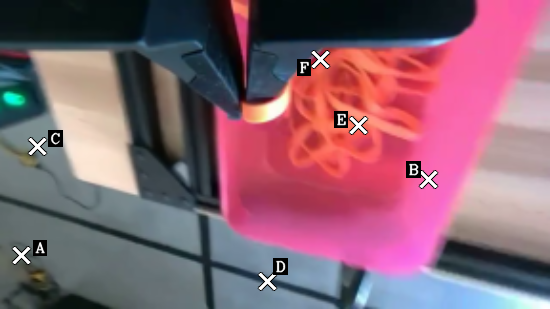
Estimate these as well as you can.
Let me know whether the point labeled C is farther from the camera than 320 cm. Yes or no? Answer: No
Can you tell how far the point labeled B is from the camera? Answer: About 17.0 cm
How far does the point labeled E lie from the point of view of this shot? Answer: About 18.4 cm
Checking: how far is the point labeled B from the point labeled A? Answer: About 362.9 cm
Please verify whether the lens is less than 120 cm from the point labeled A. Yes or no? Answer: No
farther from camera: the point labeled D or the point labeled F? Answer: The point labeled D
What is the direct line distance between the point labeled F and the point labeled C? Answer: About 221.6 cm
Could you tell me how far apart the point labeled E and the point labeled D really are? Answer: About 170.5 cm
